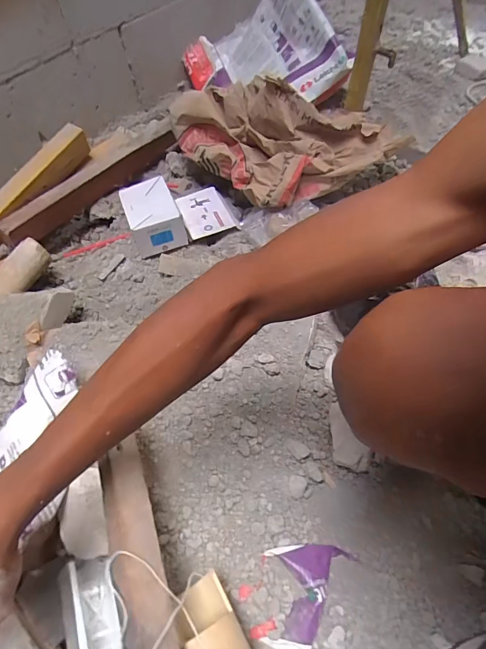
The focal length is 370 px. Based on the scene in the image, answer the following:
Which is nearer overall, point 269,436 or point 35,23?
point 269,436

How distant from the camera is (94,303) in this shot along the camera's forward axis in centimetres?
69.9

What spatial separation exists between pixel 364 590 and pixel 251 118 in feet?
3.04

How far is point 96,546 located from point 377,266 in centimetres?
44.3

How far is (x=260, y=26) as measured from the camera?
1.00m

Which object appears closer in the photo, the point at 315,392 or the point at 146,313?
the point at 315,392

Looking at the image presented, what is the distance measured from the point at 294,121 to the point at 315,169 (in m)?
0.13

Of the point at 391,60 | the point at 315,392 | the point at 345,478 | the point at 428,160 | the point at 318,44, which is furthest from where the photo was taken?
the point at 318,44

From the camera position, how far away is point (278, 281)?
10.27 inches

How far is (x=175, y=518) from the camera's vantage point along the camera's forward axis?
0.49 meters

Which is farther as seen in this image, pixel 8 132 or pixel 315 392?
pixel 8 132

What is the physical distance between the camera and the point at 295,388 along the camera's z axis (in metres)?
0.58

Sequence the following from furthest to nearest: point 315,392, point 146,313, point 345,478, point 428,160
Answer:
1. point 146,313
2. point 315,392
3. point 345,478
4. point 428,160

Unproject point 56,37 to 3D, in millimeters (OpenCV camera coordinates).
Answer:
(-381, -585, 762)

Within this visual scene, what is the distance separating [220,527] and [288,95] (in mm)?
806

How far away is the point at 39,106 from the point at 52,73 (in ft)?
0.24

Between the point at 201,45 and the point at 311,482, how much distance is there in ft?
3.56

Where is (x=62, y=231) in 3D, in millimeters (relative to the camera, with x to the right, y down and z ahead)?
(-409, -210, 848)

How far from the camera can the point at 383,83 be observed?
3.349 feet

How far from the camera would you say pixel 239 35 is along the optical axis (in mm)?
1033

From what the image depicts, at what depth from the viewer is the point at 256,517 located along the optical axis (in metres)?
0.49

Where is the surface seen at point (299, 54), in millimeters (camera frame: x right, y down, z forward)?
(145, -685, 949)

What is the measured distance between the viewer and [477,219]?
0.21 metres
